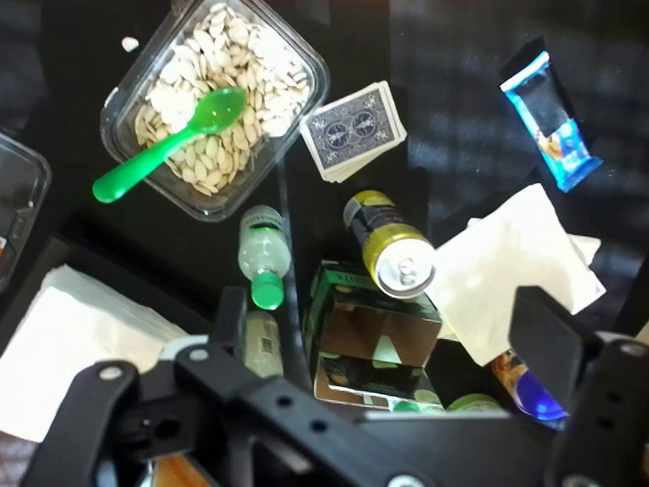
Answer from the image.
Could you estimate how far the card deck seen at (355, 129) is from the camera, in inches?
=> approx. 20.3 inches
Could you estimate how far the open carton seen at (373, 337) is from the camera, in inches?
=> approx. 19.3 inches
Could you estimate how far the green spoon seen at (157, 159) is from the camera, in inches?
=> approx. 16.5 inches
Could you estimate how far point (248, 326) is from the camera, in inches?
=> approx. 21.1 inches
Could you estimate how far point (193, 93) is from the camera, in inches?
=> approx. 17.5 inches
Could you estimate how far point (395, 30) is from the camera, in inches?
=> approx. 19.4 inches
